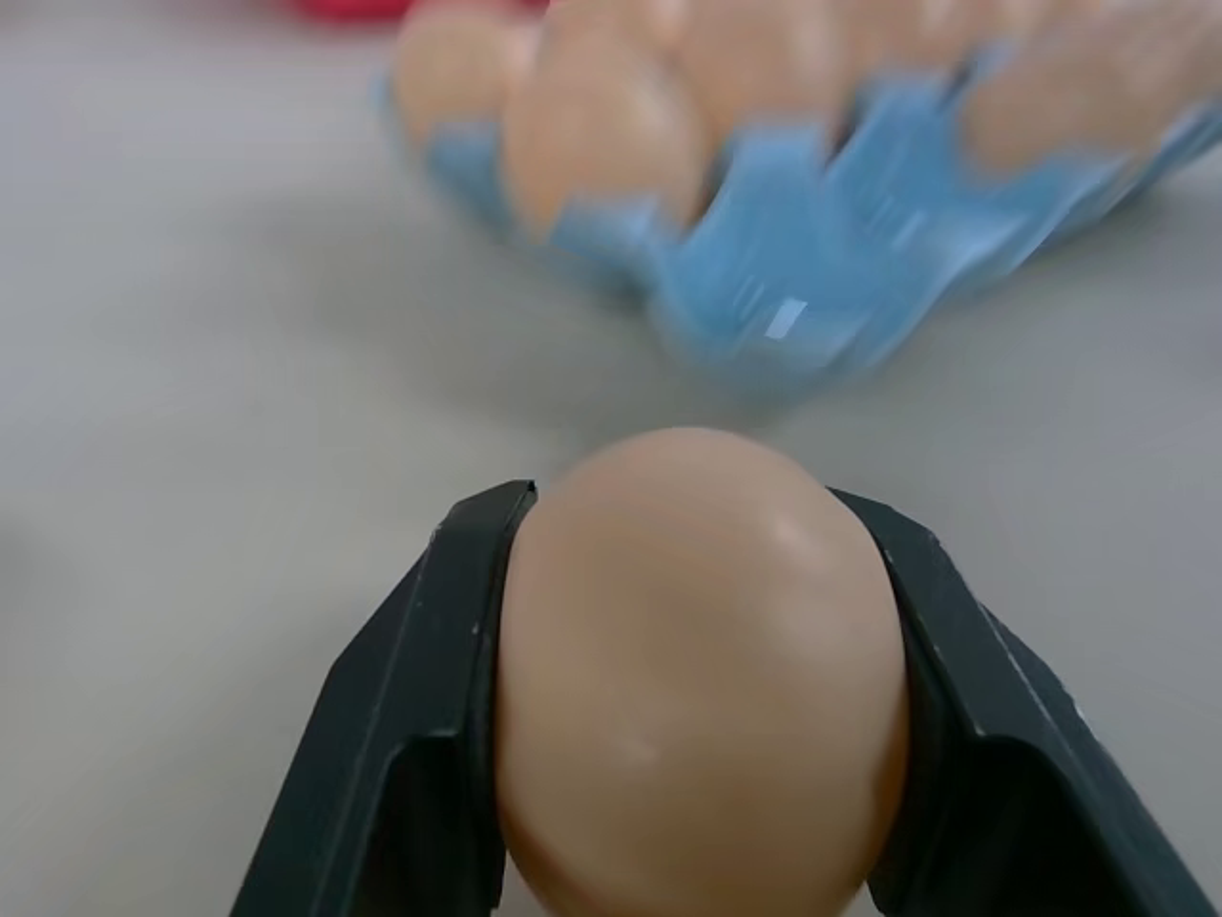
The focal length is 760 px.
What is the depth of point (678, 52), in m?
0.18
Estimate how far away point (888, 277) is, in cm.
13.5
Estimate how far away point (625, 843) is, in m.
0.06
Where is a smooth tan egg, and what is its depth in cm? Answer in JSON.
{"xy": [701, 688], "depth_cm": 6.0}
